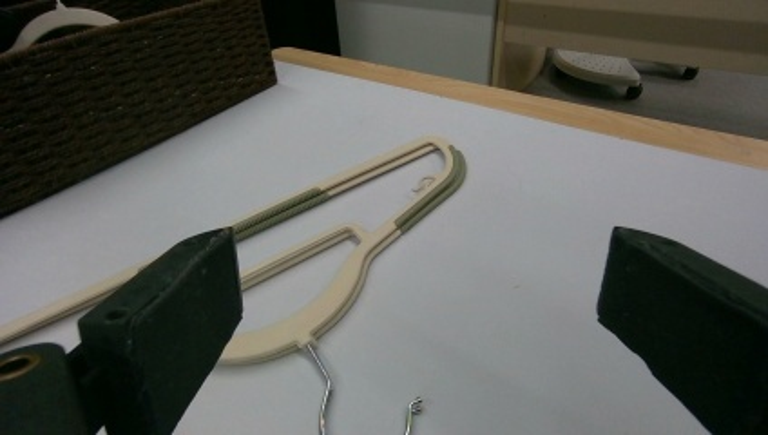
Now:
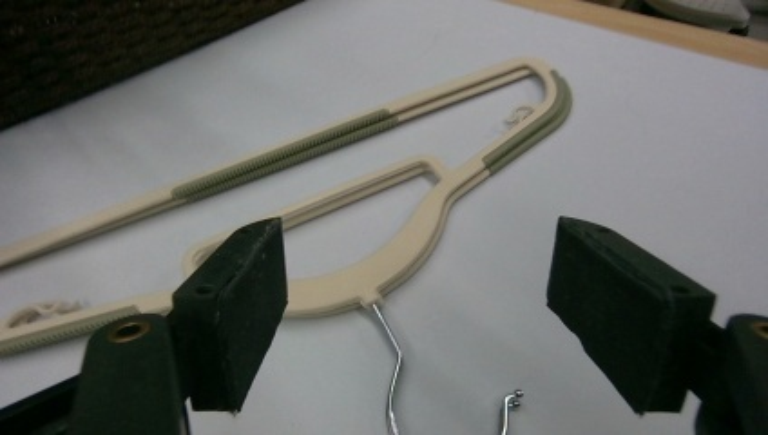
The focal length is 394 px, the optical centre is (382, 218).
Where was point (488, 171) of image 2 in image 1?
[399, 231]
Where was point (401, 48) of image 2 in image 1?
[332, 133]
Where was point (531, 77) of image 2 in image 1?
[435, 151]
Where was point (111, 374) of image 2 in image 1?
on the gripper
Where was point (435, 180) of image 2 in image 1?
[358, 241]
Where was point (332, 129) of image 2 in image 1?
[274, 207]
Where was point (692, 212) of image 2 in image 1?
[552, 249]
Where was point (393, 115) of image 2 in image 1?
[325, 191]
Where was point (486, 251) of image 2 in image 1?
[397, 294]
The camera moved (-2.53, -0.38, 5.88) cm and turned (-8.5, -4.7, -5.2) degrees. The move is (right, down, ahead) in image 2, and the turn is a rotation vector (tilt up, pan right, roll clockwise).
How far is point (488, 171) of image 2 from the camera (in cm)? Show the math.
In image 1: (399, 231)
Lens distortion: small
Without the rotation = (399, 231) rotated by (8.5, 4.7, 5.2) degrees = (433, 175)
Shift in x = 433 − 488 = -55 px
Pixels from centre = 433 − 382 = 51 px
Depth = (focal length × move right − pixels from centre × move ahead) / shift = (394 × (-2.53) − 51 × 5.88) / (-55) = (-996.82 − 299.88) / (-55) = -1296.7 / (-55) = 23.6 cm
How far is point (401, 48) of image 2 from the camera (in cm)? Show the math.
In image 1: (332, 133)
Lens distortion: small
Without the rotation = (332, 133) rotated by (8.5, 4.7, 5.2) degrees = (374, 67)
Shift in x = 374 − 401 = -27 px
Pixels from centre = 374 − 382 = -8 px
Depth = (focal length × move right − pixels from centre × move ahead) / shift = (394 × (-2.53) − (-8) × 5.88) / (-27) = (-996.82 − (-47.04)) / (-27) = -949.78 / (-27) = 35.2 cm
